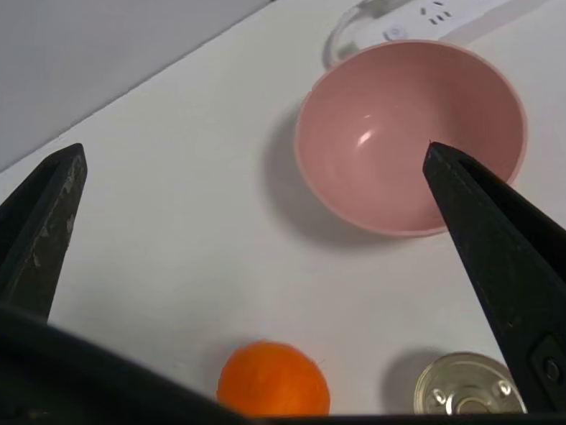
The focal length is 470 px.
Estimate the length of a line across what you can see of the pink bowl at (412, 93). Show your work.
Real span ≈ 15.2 cm
Opposite edges: (320, 199), (496, 69)
Span in the image = √((496 − 320)² + (199 − 69)²) = 219 px
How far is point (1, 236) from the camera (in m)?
0.084
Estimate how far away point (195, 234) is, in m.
0.429
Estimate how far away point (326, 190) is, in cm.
35.8
